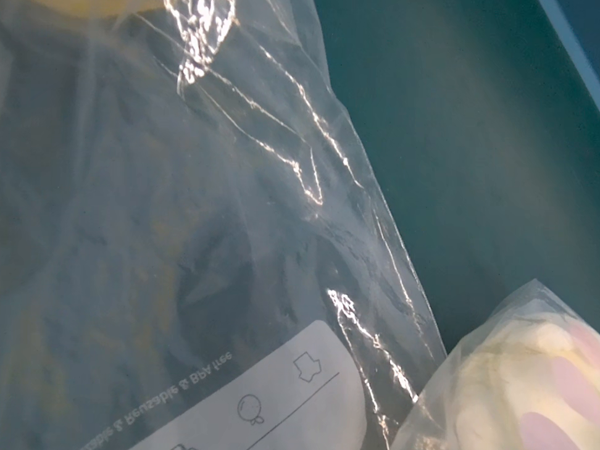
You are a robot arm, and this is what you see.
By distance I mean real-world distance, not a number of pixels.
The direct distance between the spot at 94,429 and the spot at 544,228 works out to 0.293 m.
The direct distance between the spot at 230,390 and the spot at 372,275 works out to 0.081 m.
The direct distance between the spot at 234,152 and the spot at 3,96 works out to 0.067 m.
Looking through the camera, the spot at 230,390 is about 0.138 m away.
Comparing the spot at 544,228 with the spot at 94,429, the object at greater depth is the spot at 544,228.
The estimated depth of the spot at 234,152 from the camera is 0.172 m.
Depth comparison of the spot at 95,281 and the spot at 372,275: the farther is the spot at 372,275.
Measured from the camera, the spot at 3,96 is 0.141 m away.
